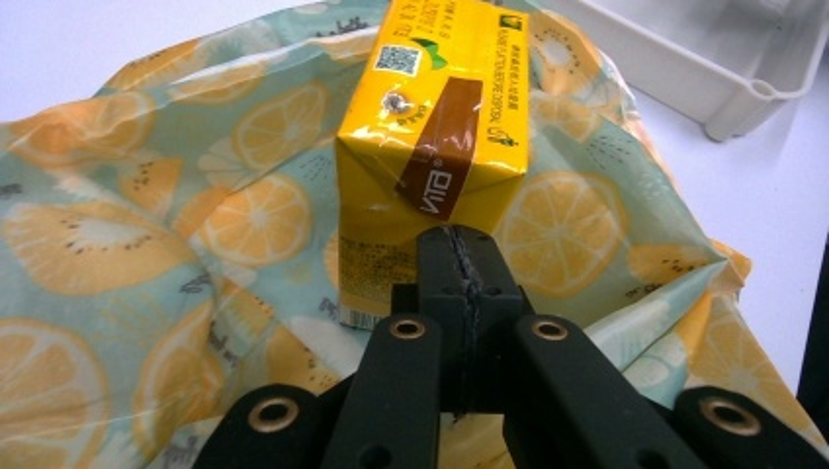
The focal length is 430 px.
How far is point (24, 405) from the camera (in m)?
0.096
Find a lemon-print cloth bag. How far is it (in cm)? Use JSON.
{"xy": [169, 180], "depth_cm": 17.1}
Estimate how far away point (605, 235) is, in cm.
14.3
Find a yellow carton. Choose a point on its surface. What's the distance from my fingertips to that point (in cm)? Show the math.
Where the fingertips would meet: pixel (450, 262), depth ≈ 11.4 cm
Yellow carton: pixel (433, 141), depth ≈ 9.1 cm
Forward = object depth - fingertip depth = 9.1 - 11.4 = -2.3 cm
Right of the fingertips ≈ -0.6 cm
Down from the fingertips ≈ -2.7 cm
Distance = √(forward² + right² + down²) = √((-2.3)² + (-0.6)² + (-2.7)²) = 3.6 cm
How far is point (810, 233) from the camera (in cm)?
23.7
